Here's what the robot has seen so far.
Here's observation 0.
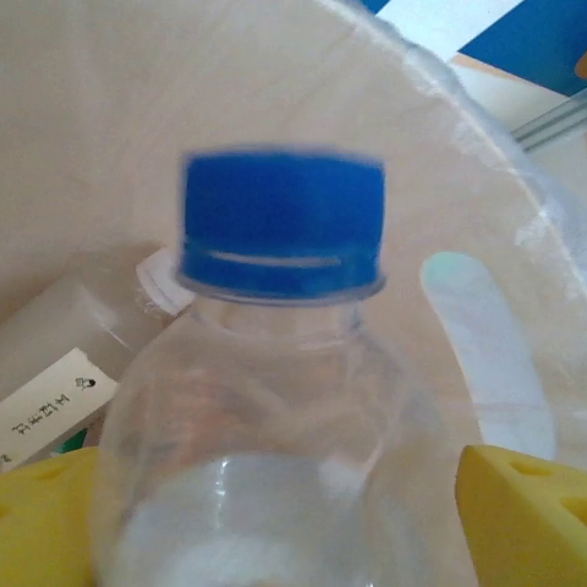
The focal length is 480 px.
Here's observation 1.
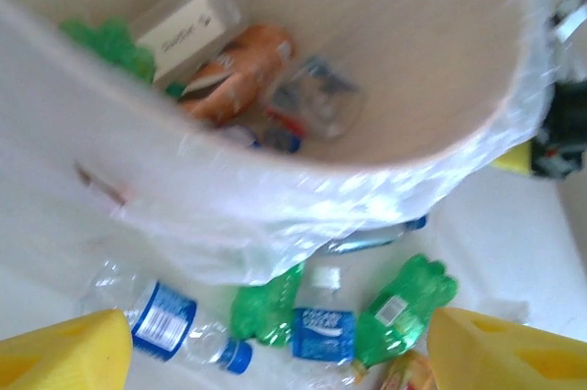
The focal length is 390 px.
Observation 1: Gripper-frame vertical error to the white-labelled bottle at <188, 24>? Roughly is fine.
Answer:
Up 5 cm.
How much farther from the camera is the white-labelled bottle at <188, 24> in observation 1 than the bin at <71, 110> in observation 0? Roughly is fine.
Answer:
17 cm.
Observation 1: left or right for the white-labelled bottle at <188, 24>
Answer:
Left.
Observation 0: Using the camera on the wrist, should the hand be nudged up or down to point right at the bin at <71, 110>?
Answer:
Up.
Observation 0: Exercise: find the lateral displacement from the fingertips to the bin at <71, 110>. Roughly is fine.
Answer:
Left 6 cm.
